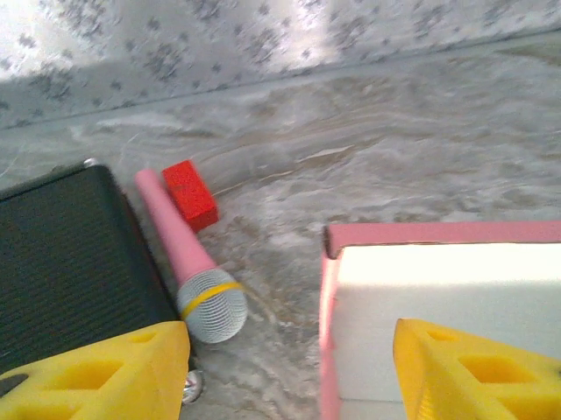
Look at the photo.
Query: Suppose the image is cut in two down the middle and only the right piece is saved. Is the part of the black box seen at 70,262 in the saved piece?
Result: no
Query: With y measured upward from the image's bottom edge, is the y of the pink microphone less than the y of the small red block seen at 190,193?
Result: yes
